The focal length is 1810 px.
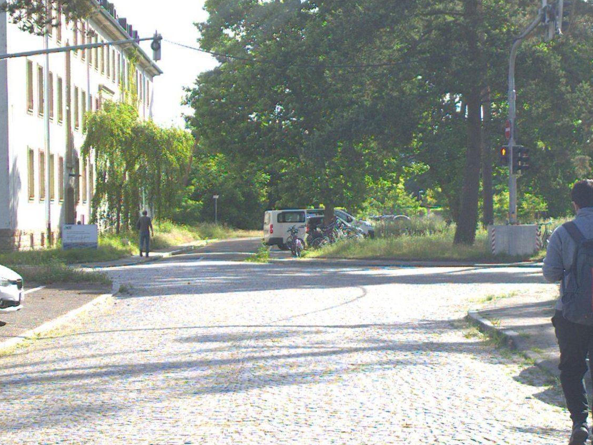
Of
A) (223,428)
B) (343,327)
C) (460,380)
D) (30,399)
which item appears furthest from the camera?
(343,327)

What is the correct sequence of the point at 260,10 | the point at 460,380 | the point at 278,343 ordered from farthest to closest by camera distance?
1. the point at 260,10
2. the point at 278,343
3. the point at 460,380

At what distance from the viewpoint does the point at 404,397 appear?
49.3ft

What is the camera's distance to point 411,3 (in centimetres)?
5906

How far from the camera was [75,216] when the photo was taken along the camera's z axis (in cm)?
7952

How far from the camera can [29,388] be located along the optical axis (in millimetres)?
16194

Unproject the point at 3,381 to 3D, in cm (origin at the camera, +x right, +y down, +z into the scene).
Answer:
(-275, 148, 1703)

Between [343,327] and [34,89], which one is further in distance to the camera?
[34,89]

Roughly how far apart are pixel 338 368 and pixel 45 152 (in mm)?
54543

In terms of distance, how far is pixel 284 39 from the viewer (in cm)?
7714

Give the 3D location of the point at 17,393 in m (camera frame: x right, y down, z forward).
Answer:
(-2.43, 1.48, 15.78)

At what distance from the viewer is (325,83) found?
244 feet

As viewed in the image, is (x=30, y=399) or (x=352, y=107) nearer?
(x=30, y=399)

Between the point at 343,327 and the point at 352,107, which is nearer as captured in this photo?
the point at 343,327

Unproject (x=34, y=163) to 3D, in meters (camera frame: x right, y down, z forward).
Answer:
(-9.89, -2.21, 68.54)

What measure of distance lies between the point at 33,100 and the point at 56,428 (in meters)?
56.3

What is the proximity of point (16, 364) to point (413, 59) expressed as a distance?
43707 mm

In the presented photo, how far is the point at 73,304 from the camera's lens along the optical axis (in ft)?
102

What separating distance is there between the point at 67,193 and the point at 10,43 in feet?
42.4

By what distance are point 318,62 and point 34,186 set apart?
14018 millimetres

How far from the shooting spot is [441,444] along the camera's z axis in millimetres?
12020

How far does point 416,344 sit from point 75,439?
905 cm

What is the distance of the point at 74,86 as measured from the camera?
262ft
